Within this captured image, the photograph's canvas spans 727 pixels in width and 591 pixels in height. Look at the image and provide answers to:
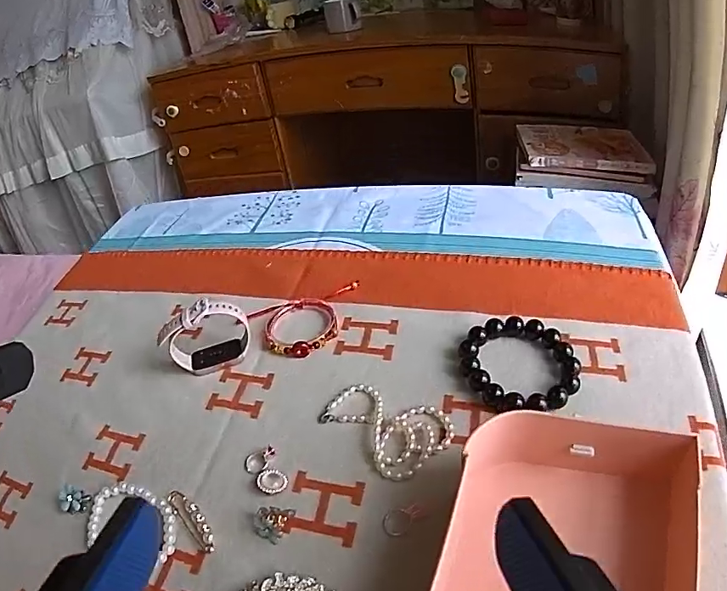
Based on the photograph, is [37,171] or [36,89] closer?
[36,89]

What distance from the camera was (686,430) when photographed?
290 millimetres

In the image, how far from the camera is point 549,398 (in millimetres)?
320

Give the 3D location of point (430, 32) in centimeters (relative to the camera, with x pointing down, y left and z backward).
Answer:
(-61.2, -16.0, -109.0)

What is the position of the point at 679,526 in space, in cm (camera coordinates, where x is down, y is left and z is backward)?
(11.5, -17.2, -21.9)

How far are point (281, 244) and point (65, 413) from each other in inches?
10.75

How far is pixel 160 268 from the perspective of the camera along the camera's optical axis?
1.762 ft

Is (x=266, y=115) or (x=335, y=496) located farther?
(x=266, y=115)

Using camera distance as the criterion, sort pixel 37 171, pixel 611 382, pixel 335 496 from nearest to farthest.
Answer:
pixel 335 496, pixel 611 382, pixel 37 171

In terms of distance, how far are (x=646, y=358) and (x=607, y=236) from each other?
17.0cm

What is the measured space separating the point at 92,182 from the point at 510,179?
1165 millimetres

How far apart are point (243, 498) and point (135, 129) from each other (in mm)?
1339

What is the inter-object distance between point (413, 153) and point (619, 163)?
0.682 metres

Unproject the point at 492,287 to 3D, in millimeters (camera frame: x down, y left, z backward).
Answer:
(-8, -108, -430)

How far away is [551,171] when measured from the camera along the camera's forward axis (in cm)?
86.5

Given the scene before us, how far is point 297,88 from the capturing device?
118.7cm

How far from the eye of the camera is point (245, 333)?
0.412 metres

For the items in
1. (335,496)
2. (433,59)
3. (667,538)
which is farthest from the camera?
(433,59)

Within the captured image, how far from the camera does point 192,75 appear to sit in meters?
1.213

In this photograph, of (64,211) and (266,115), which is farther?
(64,211)

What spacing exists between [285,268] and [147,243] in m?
0.216

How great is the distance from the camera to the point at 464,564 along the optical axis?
0.245 metres

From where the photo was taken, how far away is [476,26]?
1.112 m
